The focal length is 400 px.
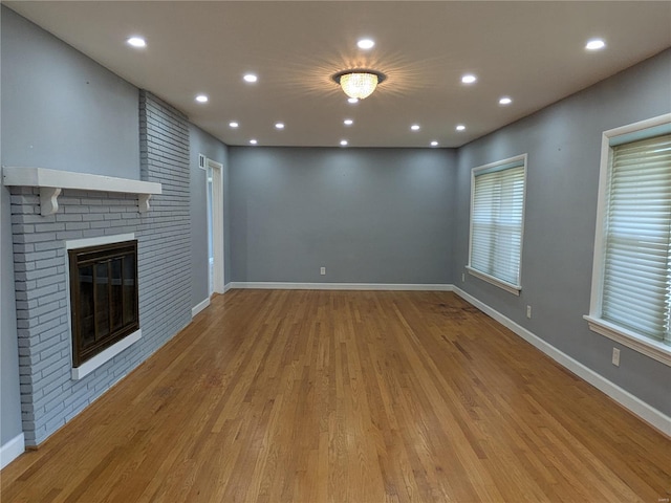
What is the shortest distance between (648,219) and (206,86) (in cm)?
379

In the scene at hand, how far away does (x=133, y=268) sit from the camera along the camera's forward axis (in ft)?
12.0

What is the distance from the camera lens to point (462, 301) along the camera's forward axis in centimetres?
669

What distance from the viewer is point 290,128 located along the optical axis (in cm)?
559

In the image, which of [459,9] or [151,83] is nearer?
[459,9]

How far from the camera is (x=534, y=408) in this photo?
3.04 m

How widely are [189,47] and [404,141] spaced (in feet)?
14.6

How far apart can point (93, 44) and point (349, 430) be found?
318cm

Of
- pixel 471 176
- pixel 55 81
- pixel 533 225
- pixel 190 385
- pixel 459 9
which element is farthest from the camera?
pixel 471 176

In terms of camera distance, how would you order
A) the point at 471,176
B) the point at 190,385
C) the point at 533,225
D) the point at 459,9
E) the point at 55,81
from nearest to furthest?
1. the point at 459,9
2. the point at 55,81
3. the point at 190,385
4. the point at 533,225
5. the point at 471,176

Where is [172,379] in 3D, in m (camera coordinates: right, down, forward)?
(-1.42, 1.12, 3.51)

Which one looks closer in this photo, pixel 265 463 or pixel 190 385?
pixel 265 463

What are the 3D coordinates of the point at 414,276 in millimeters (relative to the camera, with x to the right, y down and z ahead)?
(1485, 462, 7570)

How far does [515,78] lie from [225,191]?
202 inches

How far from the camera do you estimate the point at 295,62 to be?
3.06 m

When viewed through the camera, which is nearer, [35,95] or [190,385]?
[35,95]

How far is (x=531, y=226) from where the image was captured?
461 cm

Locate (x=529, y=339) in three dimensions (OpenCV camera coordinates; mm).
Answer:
(2190, 986, 4543)

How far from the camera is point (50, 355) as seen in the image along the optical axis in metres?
2.60

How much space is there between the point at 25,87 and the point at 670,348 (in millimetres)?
4417

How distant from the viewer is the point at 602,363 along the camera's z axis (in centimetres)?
335

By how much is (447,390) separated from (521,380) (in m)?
0.73

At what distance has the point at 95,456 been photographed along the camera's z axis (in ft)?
7.92
